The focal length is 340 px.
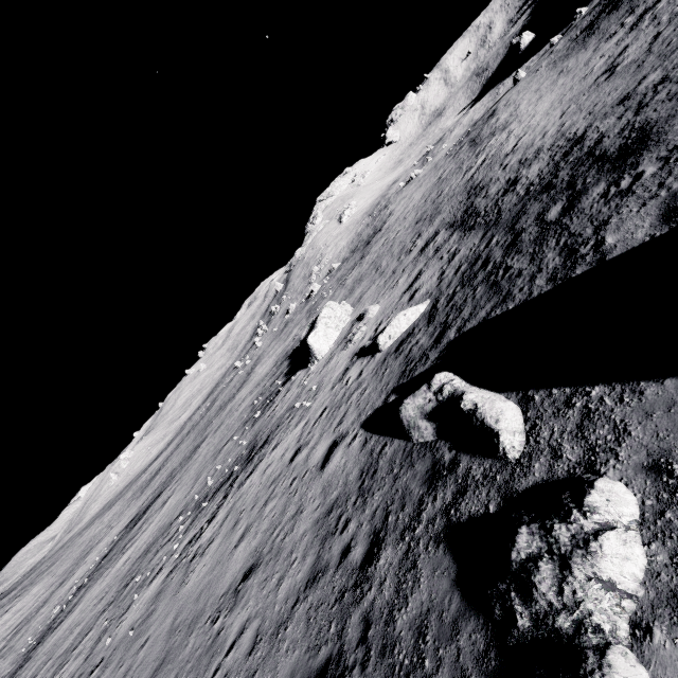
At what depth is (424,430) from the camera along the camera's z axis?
345 inches

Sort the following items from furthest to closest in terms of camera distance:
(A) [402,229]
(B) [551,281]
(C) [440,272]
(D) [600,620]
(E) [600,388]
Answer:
(A) [402,229] > (C) [440,272] > (B) [551,281] > (E) [600,388] > (D) [600,620]

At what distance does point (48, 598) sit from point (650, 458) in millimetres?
59988

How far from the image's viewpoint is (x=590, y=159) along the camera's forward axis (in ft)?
41.4

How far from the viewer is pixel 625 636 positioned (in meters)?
3.45

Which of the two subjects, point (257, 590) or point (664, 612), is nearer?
point (664, 612)

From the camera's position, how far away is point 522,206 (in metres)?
14.9

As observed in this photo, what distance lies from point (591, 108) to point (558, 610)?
73.2 feet

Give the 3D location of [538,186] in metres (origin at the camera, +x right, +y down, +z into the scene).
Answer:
(8.83, -6.72, 14.98)

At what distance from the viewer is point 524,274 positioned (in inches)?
411

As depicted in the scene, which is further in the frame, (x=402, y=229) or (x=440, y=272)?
(x=402, y=229)

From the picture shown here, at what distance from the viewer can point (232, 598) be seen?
10.7 metres

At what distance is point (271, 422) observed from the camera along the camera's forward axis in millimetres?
22406

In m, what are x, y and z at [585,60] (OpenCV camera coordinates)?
(19.06, -21.52, 26.23)

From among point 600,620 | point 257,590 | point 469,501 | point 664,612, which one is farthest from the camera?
point 257,590

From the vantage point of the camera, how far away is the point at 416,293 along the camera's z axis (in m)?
18.1

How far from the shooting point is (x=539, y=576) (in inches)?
167

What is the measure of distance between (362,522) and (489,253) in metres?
11.3

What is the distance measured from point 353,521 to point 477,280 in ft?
31.7

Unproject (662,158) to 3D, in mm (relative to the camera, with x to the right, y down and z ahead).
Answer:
(8488, -4737, 8891)

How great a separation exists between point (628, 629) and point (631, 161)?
39.5 ft

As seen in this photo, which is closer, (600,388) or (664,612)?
(664,612)

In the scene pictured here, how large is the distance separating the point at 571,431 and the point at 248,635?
9318 mm
